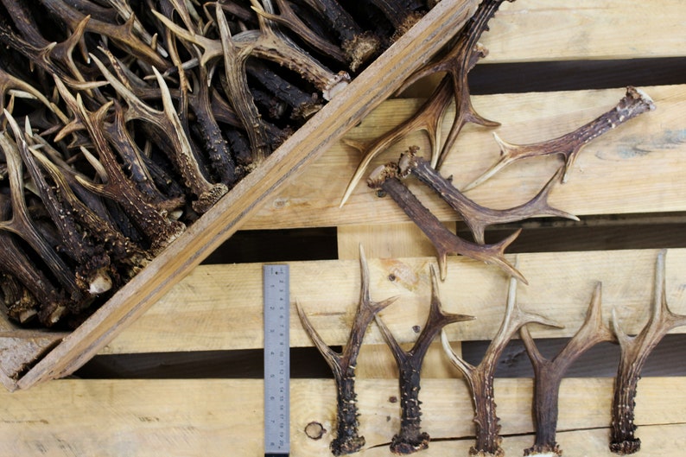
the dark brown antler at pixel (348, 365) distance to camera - 36 inches
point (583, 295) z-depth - 36 inches
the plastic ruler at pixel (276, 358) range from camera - 37 inches
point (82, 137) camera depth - 33 inches
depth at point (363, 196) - 37 inches
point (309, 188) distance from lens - 37 inches
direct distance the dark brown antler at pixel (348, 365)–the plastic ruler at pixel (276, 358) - 3 inches
